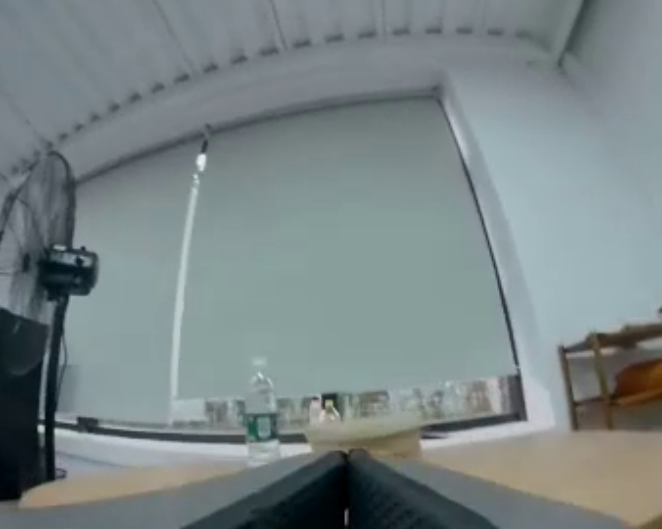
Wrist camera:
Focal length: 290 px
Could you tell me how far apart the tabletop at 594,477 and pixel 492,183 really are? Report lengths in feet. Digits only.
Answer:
5.1
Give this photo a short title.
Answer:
Room with a shaded window
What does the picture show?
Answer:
A wide-angle view from a gripper shows a room with a large shaded window, a black fan on the left, a clear plastic bottle with a green label, light wooden surfaces and a shelf on the right.
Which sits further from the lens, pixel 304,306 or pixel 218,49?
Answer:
pixel 218,49
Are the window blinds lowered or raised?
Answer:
mostly lowered
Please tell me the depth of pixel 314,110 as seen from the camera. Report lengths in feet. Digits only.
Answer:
7.4
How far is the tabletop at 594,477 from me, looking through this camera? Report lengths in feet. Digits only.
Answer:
0.8
